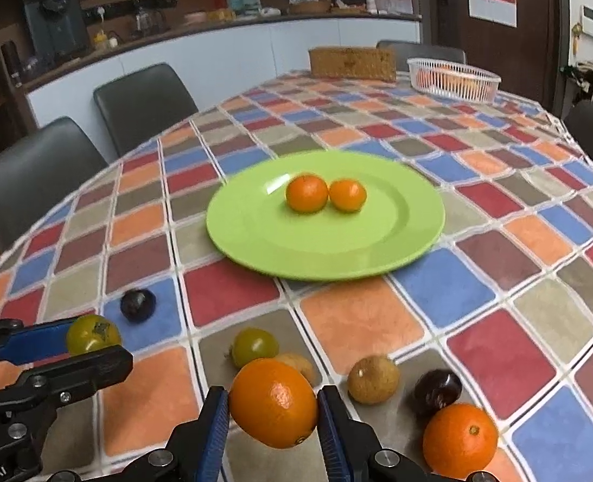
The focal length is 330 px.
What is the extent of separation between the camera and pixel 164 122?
1.082 metres

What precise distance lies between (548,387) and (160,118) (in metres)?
1.235

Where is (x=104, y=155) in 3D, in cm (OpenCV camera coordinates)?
(-63.9, -32.1, 98.7)

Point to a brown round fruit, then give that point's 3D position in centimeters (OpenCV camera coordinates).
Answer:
[373,379], at (4.0, 6.9, 15.7)

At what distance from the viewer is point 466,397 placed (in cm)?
16.2

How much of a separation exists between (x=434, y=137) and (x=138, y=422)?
528 mm

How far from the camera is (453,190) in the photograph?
1.143 ft

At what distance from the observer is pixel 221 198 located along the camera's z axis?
0.326 metres

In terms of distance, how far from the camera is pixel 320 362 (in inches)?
7.55

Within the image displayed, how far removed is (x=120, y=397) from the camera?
0.582 ft

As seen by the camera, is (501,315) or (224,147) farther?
(224,147)

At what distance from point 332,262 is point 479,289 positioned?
0.118 metres

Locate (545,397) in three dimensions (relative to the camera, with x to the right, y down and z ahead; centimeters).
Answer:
(16.3, 8.8, 15.2)

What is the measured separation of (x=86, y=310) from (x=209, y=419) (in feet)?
0.746

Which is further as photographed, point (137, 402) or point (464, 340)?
point (464, 340)

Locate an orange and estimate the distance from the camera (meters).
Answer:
[460,439], 0.118 meters

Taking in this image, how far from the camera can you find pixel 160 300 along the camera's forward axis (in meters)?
0.247

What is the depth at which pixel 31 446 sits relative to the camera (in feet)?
0.200

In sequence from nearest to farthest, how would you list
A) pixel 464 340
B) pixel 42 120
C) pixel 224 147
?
pixel 464 340 → pixel 224 147 → pixel 42 120
